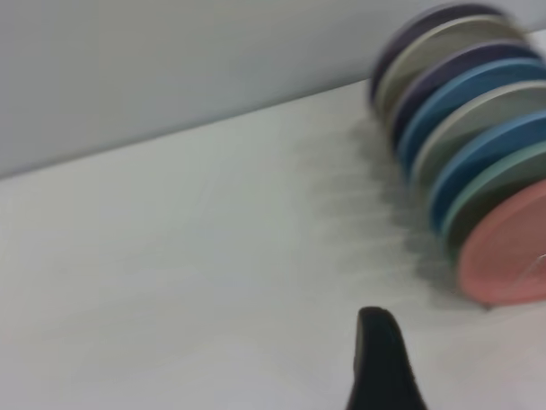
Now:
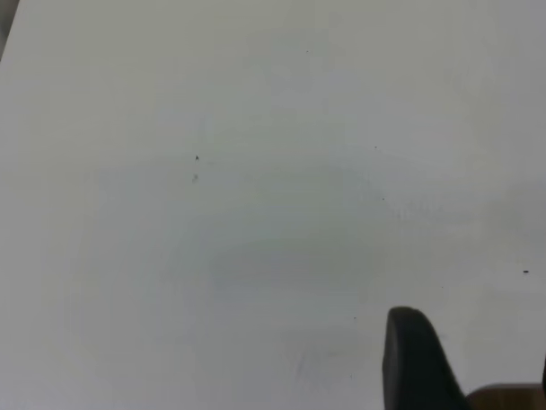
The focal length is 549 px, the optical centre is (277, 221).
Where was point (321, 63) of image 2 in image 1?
[107, 361]
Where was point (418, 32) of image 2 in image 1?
[200, 300]
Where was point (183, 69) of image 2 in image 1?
out of view
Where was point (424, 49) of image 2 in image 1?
[210, 319]
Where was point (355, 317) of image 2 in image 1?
out of view
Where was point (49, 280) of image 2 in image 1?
out of view
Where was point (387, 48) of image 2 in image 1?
[173, 324]
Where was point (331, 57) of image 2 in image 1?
[117, 350]
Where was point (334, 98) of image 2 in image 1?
[129, 402]
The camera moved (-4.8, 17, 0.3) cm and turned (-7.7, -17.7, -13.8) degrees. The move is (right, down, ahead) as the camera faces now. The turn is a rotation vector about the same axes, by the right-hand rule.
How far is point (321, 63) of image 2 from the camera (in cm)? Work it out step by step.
Same point in image 1: (107, 361)
Lens distortion: small
Without the rotation = (107, 361) rotated by (7.7, 17.7, 13.8) degrees = (264, 258)
Parallax in y = 258 - 63 = 195 px
Pixels from centre = 258 - 221 = 37 px
Depth = (focal length * move down - pixels from centre * move ahead) / parallax = (549 * 17 - 37 * 0.3) / 195 = (9333 - 11.1) / 195 = 9321.9 / 195 = 47.8 cm
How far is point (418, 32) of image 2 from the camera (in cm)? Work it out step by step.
Same point in image 1: (200, 300)
Lens distortion: small
Without the rotation = (200, 300) rotated by (7.7, 17.7, 13.8) degrees = (362, 226)
Parallax in y = 226 - 32 = 194 px
Pixels from centre = 226 - 221 = 5 px
Depth = (focal length * move down - pixels from centre * move ahead) / parallax = (549 * 17 - 5 * 0.3) / 194 = (9333 - 1.5) / 194 = 9331.5 / 194 = 48.1 cm
